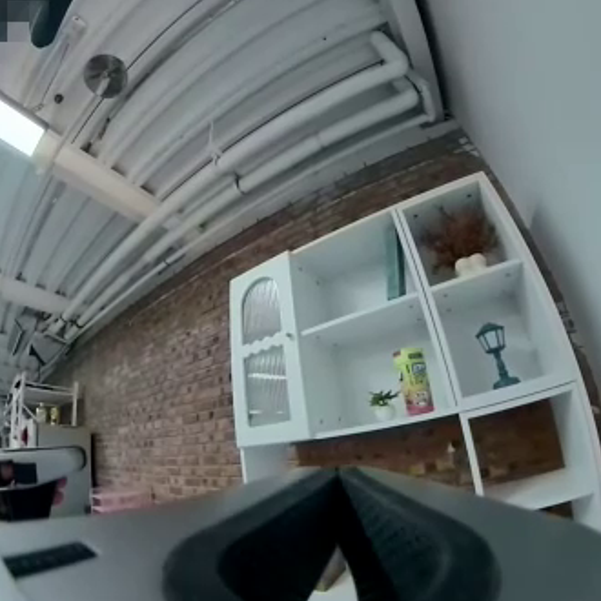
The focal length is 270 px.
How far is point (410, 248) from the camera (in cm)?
77.9
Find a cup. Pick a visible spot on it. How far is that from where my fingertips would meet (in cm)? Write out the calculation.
Where the fingertips would meet: pixel (316, 458), depth ≈ 10.7 cm
Cup: pixel (410, 381), depth ≈ 68.2 cm
Ahead = object depth − fingertip depth = 68.2 − 10.7 = 57.5 cm
Right of the fingertips ≈ 20.3 cm
Down from the fingertips ≈ 8.1 cm
Total distance = √(ahead² + right² + down²) = √(57.5² + 20.3² + 8.1²) = 61.5 cm
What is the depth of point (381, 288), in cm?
104.7
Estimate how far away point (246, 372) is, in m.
0.932
